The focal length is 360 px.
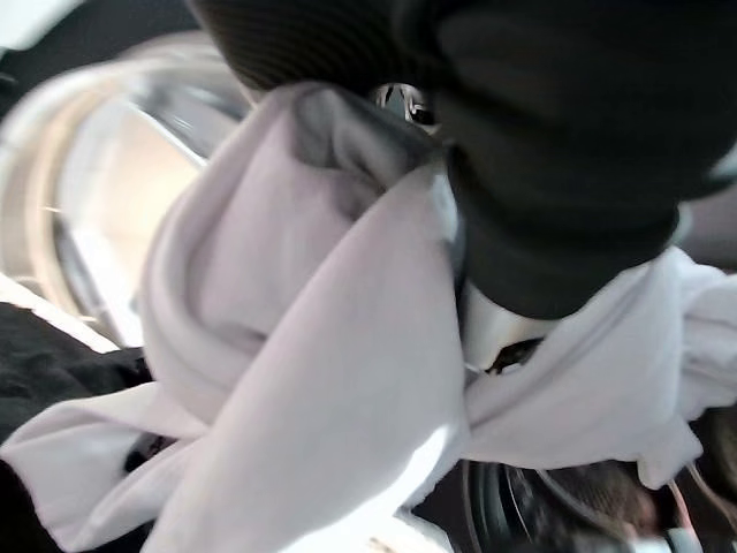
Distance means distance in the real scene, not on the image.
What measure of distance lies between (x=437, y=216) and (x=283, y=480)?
7.6 centimetres

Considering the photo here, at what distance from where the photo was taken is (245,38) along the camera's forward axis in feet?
0.258

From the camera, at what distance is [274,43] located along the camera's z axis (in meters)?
0.081

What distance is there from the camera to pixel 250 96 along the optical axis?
0.088m

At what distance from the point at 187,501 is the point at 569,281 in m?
0.106

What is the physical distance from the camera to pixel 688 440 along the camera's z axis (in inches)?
5.50

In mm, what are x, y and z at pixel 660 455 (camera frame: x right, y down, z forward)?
(110, 61, 140)

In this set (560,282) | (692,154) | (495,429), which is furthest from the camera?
(495,429)

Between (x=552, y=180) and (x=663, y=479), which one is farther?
(x=663, y=479)

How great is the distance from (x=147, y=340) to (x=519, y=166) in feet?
0.312

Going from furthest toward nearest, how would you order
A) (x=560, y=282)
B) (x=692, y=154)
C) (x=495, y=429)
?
(x=495, y=429) → (x=560, y=282) → (x=692, y=154)

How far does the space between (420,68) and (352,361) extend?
65 millimetres

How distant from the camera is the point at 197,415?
0.107m

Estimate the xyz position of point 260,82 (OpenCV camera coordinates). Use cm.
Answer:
(-2.8, -5.2, 8.7)

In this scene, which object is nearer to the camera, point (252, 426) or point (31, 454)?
point (252, 426)

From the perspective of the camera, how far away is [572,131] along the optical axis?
2.22 inches

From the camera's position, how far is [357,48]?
79mm

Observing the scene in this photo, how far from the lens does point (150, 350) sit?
0.311ft

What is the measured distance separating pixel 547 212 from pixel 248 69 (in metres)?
0.074

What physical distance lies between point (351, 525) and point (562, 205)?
94 millimetres

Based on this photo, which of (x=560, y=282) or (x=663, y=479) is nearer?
(x=560, y=282)

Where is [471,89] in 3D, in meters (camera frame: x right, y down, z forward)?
(0.017, -0.037, 0.064)

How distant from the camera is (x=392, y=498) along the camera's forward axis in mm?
99
